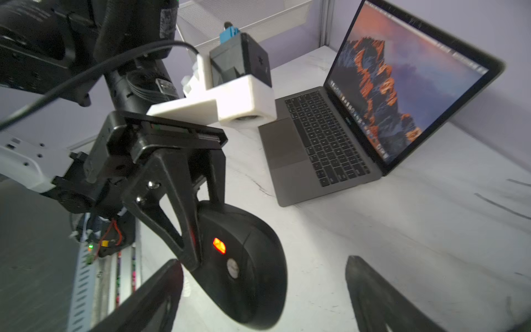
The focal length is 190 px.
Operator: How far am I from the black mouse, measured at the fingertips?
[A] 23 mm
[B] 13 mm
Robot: [B]
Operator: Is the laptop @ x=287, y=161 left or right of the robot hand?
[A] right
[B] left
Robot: [A]
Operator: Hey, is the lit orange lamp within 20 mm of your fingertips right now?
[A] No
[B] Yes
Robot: [A]
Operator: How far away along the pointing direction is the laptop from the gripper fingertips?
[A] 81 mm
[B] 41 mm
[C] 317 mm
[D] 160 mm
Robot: [C]
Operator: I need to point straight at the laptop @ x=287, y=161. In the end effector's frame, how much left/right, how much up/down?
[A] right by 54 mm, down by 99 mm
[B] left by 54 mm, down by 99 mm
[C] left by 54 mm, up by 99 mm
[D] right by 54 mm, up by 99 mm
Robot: [A]
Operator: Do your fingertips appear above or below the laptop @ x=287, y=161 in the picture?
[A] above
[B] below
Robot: [B]
